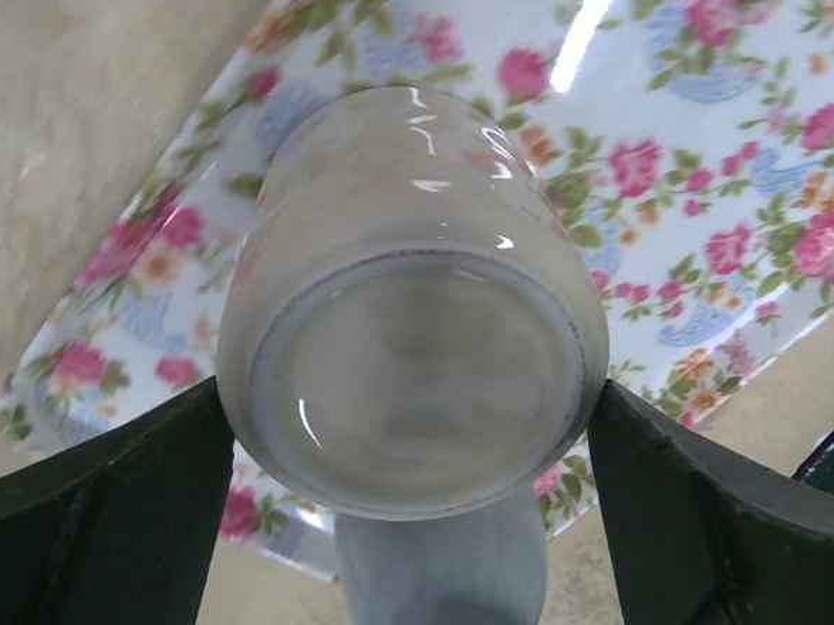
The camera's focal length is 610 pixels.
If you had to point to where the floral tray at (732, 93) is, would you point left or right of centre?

Right.

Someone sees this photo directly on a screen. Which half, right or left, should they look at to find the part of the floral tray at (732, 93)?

Right.

